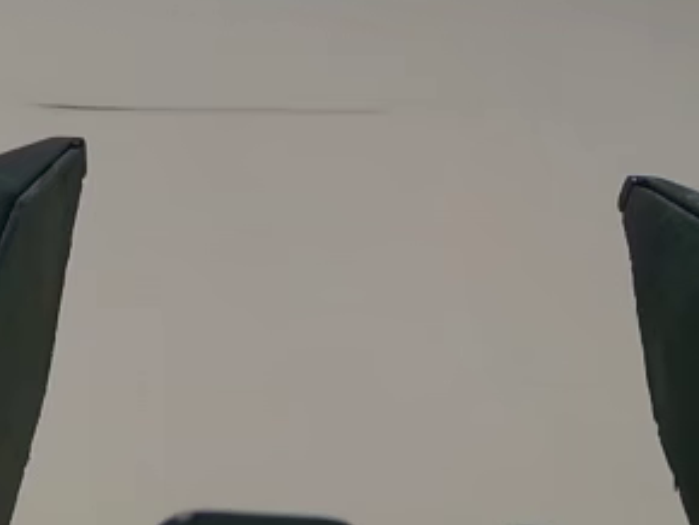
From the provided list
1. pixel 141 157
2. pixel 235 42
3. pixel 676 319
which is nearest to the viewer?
pixel 676 319

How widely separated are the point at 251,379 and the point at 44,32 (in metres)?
0.312

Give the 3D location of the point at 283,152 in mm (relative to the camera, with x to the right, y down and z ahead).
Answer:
(-29, -47, 402)

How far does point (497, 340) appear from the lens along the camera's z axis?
0.296 m

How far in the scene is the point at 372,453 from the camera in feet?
0.835

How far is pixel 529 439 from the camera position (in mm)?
260

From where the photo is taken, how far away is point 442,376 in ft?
0.924

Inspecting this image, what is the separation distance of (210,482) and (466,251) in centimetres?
13.4

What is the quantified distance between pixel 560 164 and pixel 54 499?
243 millimetres

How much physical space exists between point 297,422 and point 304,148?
0.168m

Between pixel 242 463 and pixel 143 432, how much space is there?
0.030 metres

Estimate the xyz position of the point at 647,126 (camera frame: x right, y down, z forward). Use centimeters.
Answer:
(13.1, -6.1, 42.5)

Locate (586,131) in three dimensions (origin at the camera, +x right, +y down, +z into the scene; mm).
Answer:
(103, -58, 419)

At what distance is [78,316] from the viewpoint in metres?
0.303

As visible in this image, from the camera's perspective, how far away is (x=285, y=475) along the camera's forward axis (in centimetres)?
24.7

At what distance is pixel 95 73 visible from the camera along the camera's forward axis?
1.513 ft

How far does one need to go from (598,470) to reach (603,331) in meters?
0.060

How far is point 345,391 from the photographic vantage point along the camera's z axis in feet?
0.904

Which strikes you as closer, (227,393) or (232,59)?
(227,393)

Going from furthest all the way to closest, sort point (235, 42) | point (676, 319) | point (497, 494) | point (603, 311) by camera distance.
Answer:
point (235, 42)
point (603, 311)
point (497, 494)
point (676, 319)

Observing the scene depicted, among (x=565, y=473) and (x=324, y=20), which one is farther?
(x=324, y=20)

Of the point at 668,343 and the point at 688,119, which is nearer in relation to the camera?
the point at 668,343

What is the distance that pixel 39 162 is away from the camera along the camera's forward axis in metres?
0.106
